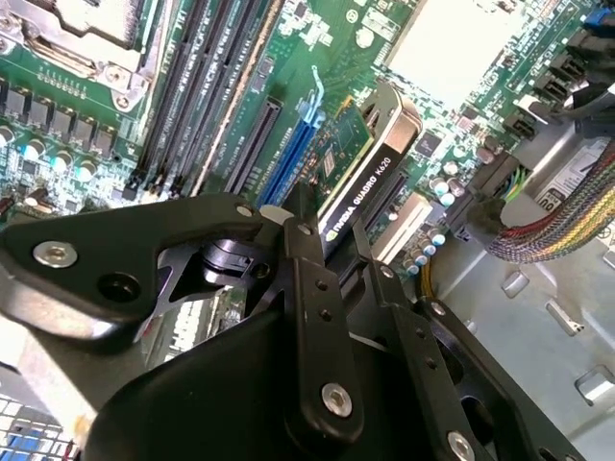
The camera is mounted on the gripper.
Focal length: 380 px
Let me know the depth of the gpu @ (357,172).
125 mm
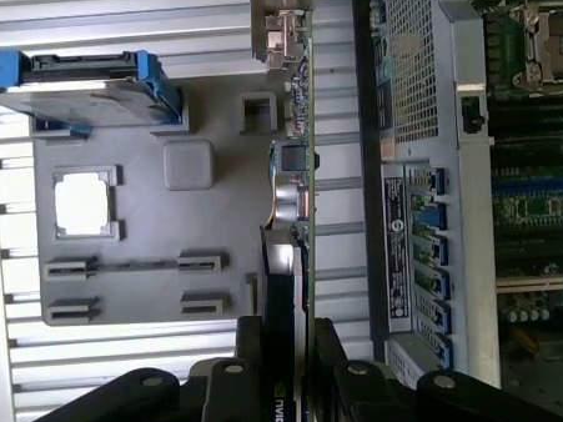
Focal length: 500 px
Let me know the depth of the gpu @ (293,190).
159 mm
